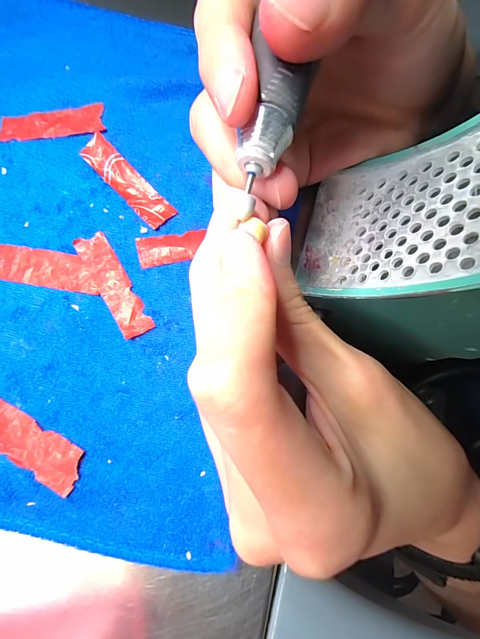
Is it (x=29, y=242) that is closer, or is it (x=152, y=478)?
(x=152, y=478)

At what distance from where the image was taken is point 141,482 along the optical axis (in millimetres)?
135

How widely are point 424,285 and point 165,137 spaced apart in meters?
0.156

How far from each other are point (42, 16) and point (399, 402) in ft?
0.964

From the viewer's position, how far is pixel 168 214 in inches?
6.49

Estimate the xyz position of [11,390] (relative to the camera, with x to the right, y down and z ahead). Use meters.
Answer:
(-0.109, 0.034, 0.143)

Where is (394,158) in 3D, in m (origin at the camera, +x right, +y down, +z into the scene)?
(0.073, -0.077, 0.150)

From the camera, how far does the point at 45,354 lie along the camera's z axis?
14.8cm

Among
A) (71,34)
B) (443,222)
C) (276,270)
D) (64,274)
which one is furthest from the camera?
(71,34)

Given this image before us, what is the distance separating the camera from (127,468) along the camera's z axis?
13.7cm

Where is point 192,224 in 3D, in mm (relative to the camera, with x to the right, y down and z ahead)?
(-26, -50, 166)

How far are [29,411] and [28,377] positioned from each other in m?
0.016

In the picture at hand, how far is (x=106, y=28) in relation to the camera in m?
0.195

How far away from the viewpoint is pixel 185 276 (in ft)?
0.524

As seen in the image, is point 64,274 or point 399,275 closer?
point 399,275

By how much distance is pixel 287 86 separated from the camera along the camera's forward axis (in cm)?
9.0

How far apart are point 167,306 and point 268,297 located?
0.091 metres

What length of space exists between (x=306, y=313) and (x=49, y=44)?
229 mm

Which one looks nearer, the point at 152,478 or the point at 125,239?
the point at 152,478

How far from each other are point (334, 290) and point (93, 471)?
13.8 centimetres

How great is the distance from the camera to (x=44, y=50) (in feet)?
0.617

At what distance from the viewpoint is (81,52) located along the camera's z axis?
190 millimetres

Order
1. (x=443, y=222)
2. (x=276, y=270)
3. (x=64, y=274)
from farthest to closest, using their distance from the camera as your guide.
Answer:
(x=64, y=274) → (x=443, y=222) → (x=276, y=270)
